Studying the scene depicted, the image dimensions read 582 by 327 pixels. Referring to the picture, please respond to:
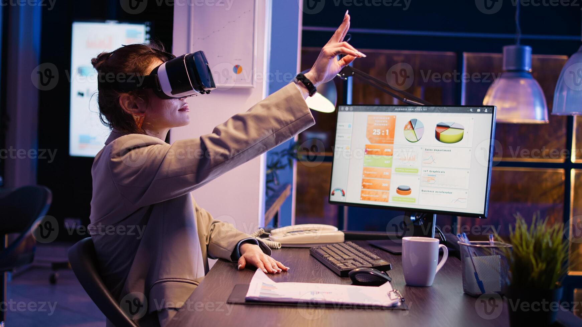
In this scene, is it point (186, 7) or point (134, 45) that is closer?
point (134, 45)

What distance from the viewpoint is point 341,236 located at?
1.61 meters

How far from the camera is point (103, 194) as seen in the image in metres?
1.15

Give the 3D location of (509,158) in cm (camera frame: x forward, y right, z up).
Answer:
(450, 216, 5)

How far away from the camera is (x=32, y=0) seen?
4.39 m

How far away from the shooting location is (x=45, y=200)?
2.34 m

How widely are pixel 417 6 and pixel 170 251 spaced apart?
3.97m

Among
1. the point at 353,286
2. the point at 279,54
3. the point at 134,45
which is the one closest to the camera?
the point at 353,286

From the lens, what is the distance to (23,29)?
14.1ft

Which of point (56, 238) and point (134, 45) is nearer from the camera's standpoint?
point (134, 45)

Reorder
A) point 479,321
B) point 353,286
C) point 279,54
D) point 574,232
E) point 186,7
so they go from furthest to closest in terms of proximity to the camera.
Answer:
point 574,232, point 279,54, point 186,7, point 353,286, point 479,321

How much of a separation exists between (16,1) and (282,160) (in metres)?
2.89

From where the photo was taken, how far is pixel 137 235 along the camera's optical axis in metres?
1.15

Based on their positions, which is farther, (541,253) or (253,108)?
(253,108)

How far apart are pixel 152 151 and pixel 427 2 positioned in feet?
13.1

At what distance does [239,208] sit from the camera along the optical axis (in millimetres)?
2221

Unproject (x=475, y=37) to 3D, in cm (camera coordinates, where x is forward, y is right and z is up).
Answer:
(440, 178, 122)

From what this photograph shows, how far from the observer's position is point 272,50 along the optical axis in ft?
12.7

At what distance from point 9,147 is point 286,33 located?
281 centimetres

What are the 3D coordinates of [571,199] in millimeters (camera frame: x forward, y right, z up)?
(4543, 2800, -362)

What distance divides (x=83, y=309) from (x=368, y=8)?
11.7 ft

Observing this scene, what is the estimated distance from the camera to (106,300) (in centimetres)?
103

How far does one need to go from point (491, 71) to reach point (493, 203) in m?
1.32
